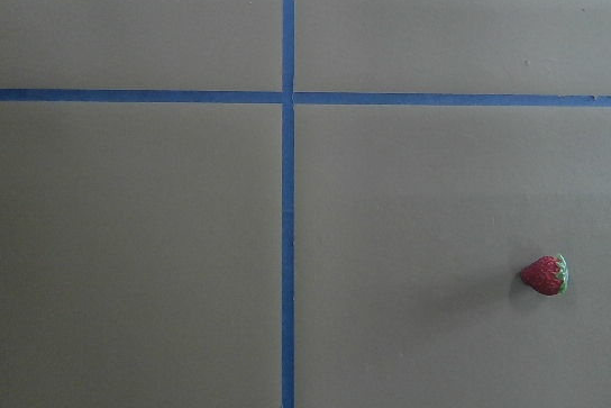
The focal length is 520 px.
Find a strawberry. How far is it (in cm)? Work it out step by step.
Pixel: (547, 274)
Opposite edges: (525, 281), (568, 271)
Apparent span = sqrt((568 - 525)**2 + (281 - 271)**2) = 44 px
Physical span ~ 3.4 cm
Depth = focal length * physical span / apparent span = 520 * 3.4 / 44 = 40.2 cm
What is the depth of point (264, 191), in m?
0.429
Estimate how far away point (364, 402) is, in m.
0.426
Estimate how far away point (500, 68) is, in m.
0.453
